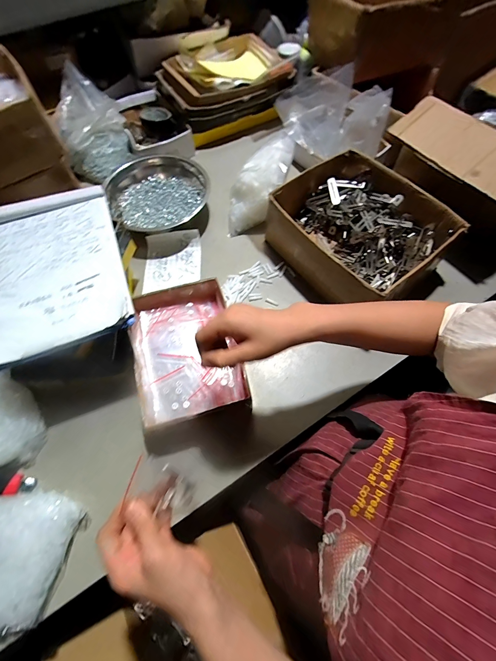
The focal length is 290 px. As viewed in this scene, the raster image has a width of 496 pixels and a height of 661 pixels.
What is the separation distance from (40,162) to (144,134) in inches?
12.79

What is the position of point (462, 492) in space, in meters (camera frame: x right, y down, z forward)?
(0.147, 0.111, 0.198)

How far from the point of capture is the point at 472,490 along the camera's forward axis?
0.640 feet

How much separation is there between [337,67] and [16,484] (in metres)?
1.099

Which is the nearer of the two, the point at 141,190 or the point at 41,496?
the point at 41,496

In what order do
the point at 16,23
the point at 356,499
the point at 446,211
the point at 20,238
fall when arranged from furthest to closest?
1. the point at 16,23
2. the point at 446,211
3. the point at 20,238
4. the point at 356,499

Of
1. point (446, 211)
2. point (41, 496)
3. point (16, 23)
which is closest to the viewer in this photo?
point (41, 496)

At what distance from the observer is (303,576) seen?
0.354 metres

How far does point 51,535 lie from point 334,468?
0.406 metres

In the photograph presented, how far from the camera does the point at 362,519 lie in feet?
0.906

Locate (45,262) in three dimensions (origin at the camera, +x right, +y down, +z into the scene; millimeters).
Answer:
(-329, -110, 469)

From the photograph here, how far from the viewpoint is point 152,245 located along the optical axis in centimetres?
66.8

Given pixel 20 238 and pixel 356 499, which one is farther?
pixel 20 238

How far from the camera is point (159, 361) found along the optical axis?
0.505 meters

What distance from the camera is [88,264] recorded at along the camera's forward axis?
1.525 ft

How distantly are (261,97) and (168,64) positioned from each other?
266 mm

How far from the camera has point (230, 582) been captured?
506mm

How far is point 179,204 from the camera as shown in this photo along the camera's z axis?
0.719 metres

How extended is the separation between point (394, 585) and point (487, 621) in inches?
2.08

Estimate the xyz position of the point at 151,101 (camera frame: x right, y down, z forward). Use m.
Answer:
(-0.277, -0.659, 0.832)

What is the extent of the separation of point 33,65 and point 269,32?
0.734 m

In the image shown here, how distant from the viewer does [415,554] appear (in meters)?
0.196
